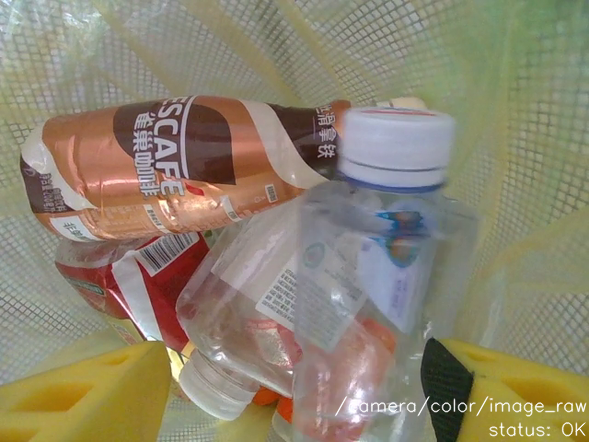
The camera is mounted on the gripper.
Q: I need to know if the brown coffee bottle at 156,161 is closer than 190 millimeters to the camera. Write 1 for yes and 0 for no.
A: 1
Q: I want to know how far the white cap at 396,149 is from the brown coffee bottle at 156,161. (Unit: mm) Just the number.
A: 85
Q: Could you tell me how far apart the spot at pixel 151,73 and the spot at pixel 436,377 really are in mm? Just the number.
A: 165
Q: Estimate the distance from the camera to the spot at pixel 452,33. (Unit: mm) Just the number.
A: 104
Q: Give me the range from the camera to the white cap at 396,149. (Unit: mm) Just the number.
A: 113
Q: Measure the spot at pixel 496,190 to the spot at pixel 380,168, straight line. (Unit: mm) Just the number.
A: 52
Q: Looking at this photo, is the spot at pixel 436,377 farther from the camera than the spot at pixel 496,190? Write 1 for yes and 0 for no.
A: 0
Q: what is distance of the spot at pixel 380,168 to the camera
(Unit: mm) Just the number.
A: 116
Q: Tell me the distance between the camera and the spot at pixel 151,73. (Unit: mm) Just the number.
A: 165
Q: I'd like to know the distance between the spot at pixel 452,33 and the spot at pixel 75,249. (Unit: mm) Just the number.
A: 190
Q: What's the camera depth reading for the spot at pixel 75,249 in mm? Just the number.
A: 185
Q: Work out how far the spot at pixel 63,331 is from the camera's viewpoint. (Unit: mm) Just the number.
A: 203
